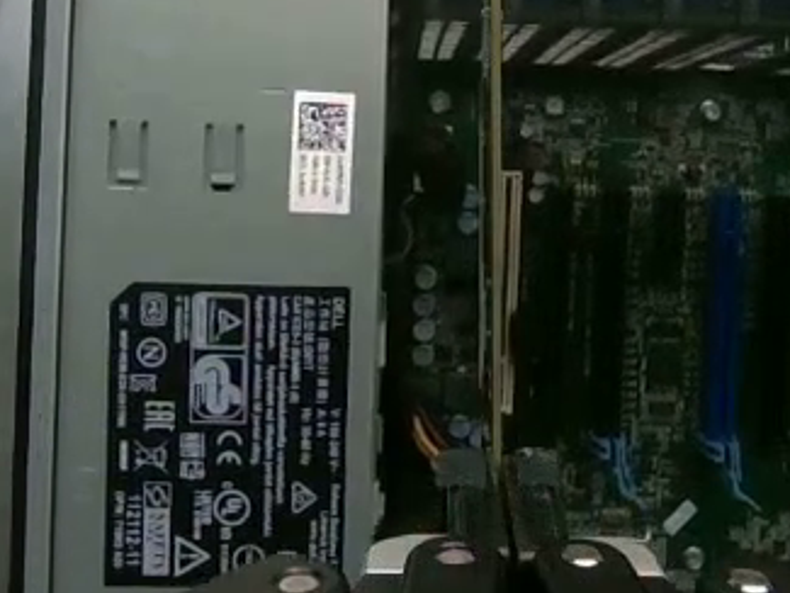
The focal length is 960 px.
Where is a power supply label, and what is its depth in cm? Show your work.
Position in the image: (224, 373)
Edge pixels: (107, 433), (343, 438)
Size in pixels = sqrt((343 - 107)^2 + (438 - 433)^2) = 236 px
Physical size ≈ 4.9 cm
Depth = focal length * physical size / size in pixels = 960 * 4.9 / 236 = 19.9 cm
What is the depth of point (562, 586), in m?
0.101
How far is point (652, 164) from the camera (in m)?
0.353
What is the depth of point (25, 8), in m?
0.359
